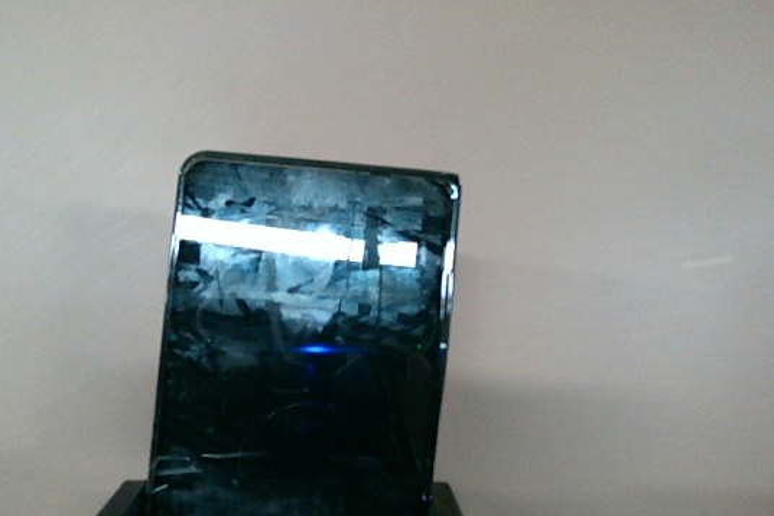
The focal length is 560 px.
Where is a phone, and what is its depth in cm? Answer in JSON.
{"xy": [309, 292], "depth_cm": 14.2}
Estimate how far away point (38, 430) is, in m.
0.207
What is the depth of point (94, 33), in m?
0.209
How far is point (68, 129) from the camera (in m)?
0.208
